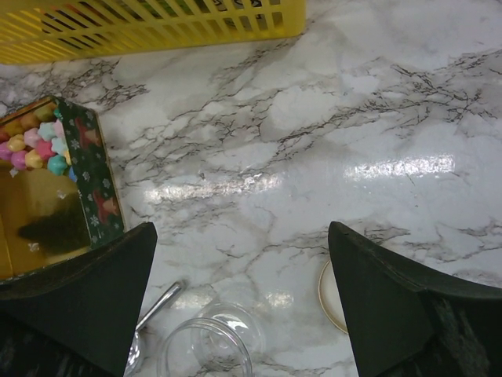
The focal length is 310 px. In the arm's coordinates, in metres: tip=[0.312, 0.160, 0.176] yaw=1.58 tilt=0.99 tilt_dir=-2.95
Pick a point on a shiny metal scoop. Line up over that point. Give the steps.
Shiny metal scoop: pixel (168, 298)
Spot straight below the gripper: (290, 224)
Gap right in the image ≈ -0.129 m
Gap up in the image ≈ -0.076 m
Image right, in the arm's axes = (cos(yaw), sin(yaw)) = (cos(1.58), sin(1.58)) = (-0.009, 1.000)
Image up, in the arm's axes = (-sin(yaw), cos(yaw)) = (-1.000, -0.009)
Move = gap right × image right + gap up × image up = -0.129 × (-0.009, 1.000) + (-0.076) × (-1.000, -0.009) = (0.077, -0.128) m
New position = tip + move = (0.312, 0.160) + (0.077, -0.128) = (0.389, 0.032) m
Length of the move = √(0.077² + (-0.128)²) = 0.149 m
Already lined up (within 0.02 m)? 0.149 ≥ 0.02, so no
